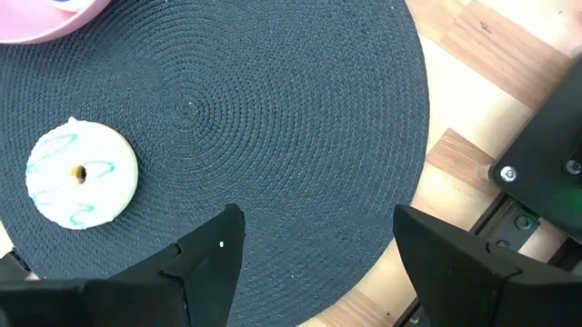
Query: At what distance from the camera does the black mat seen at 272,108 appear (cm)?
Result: 23.2
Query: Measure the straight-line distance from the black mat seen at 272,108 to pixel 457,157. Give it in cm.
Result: 14.5
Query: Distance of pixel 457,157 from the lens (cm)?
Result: 21.8
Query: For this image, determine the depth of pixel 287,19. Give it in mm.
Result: 230
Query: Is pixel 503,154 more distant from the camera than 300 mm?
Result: No.
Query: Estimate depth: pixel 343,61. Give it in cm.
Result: 22.5
